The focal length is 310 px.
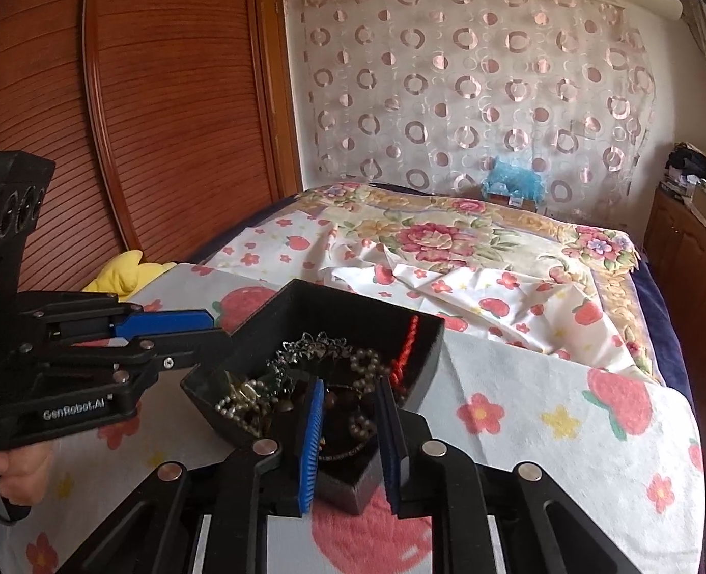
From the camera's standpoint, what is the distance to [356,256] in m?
0.902

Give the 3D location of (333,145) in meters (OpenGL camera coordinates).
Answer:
(-0.138, 1.010, -2.074)

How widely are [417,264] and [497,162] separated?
4.193ft

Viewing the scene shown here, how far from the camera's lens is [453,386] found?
0.723 ft

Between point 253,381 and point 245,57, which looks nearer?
point 253,381

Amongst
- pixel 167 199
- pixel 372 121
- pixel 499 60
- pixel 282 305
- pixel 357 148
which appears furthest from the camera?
pixel 357 148

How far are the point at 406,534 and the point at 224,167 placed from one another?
1.188m

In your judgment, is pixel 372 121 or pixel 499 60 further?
pixel 372 121

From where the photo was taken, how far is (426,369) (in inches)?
6.96

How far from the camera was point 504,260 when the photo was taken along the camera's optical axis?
89.2 centimetres

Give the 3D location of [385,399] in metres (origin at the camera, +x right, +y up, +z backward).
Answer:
(0.011, -0.039, -0.104)

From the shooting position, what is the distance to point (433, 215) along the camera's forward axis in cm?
117.0

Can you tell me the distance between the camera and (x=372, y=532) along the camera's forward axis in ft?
0.451

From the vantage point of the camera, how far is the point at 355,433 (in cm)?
18.1

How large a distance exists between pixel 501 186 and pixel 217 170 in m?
1.536

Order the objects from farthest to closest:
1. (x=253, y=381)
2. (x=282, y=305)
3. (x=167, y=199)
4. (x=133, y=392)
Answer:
(x=167, y=199)
(x=282, y=305)
(x=253, y=381)
(x=133, y=392)

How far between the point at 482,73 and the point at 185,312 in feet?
6.455

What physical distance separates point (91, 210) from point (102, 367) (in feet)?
2.866

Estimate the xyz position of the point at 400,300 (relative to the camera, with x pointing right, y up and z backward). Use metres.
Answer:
(0.114, -0.031, -0.742)

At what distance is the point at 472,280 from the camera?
0.789m

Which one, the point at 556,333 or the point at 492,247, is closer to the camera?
the point at 556,333

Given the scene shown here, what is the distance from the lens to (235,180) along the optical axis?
110.7 cm

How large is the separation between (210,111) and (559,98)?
1771mm
